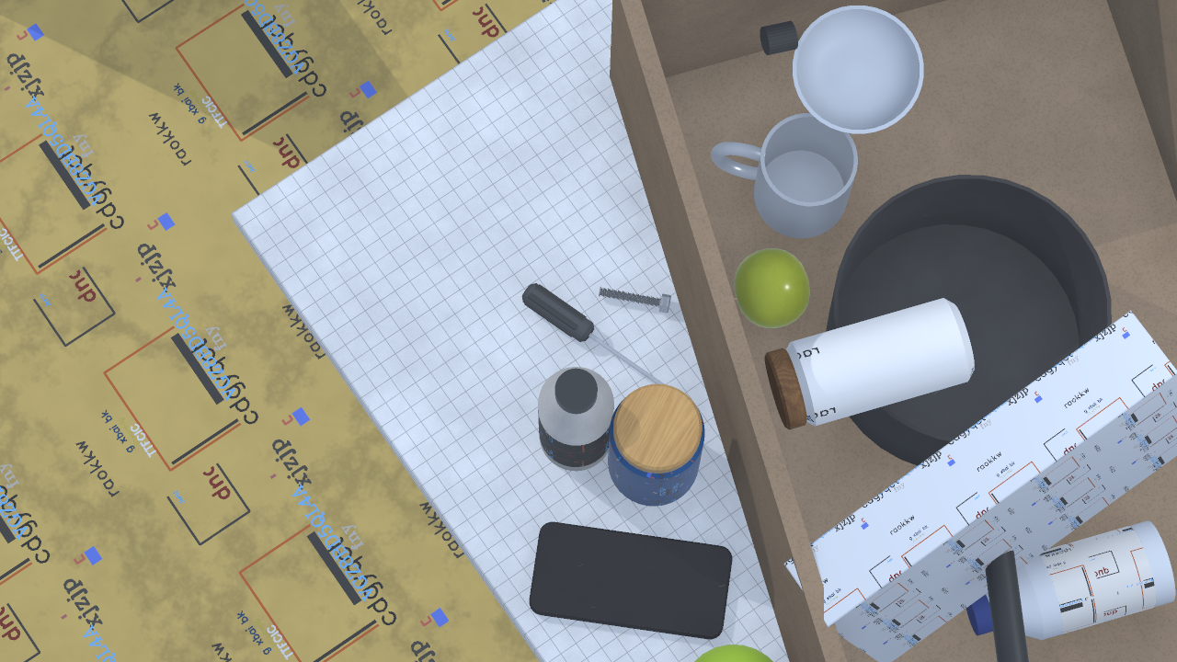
Say whether the jar near [655, 445] is located less than 1 metre from the camera that shot this. True or false? -> False
I'm checking: the pot near [1004, 302] further than 1 metre from the camera? True or false? -> True
Estimate the distance from the camera to the cap near [779, 38]. Reply in plain English. -> The cap near [779, 38] lies at roughly 2.34 metres from the camera.
